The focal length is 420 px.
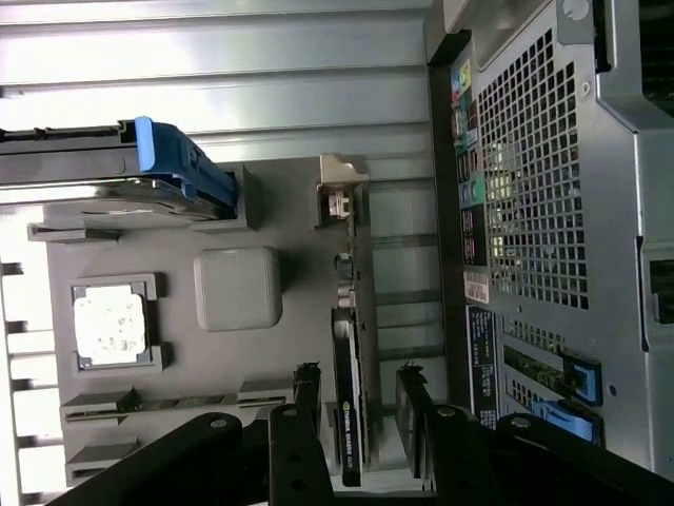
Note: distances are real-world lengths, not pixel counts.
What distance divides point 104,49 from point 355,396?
28.3cm

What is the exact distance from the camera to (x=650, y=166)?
12.5 centimetres

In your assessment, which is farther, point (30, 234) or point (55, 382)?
point (55, 382)

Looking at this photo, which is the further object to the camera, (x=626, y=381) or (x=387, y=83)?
(x=387, y=83)

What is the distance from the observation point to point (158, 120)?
28.6 cm

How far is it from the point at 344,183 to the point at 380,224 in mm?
125

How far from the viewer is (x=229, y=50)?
285 mm

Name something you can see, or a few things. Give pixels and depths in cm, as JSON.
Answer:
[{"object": "gpu", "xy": [348, 423], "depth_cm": 21.4}]

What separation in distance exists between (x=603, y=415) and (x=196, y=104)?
288 millimetres

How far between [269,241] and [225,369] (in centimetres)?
9.3

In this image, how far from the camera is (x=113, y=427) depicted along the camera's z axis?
0.281m

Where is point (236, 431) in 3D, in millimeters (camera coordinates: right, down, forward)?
(-24, 41, 98)

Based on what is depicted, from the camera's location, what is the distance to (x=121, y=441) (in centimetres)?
28.1

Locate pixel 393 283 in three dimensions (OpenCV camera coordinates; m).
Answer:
(0.041, 0.018, 0.294)

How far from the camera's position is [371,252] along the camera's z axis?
29.0cm

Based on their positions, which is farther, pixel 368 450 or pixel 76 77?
pixel 76 77

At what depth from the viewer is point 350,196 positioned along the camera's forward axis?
20.7 centimetres

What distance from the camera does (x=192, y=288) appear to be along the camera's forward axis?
28.2 centimetres
